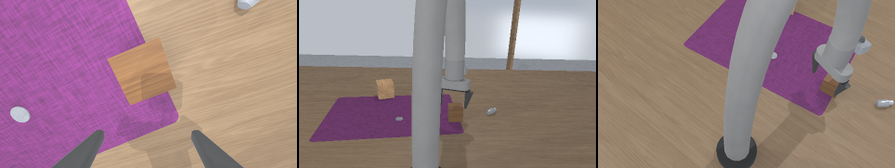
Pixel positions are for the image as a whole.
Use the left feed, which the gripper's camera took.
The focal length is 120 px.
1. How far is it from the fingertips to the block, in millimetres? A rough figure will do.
around 51 millimeters
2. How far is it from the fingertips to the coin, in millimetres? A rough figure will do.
around 183 millimeters
